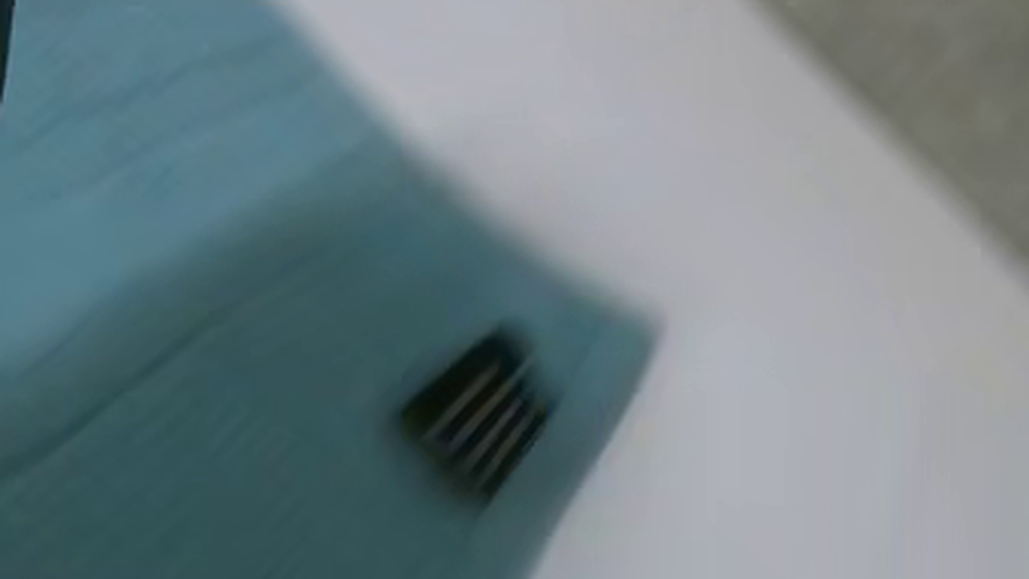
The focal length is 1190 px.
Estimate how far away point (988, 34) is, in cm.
58.7
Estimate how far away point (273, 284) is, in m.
0.284
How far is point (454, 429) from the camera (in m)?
0.288
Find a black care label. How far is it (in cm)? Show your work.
Location: (478, 414)
Edges: (447, 372), (526, 451)
Size in the image = √((526 − 447)² + (451 − 372)²) = 112 px
True size ≈ 2.8 cm
Distance from the camera = focal length × true size ÷ size in the image = 1190 × 2.8 ÷ 112 = 29.8 cm
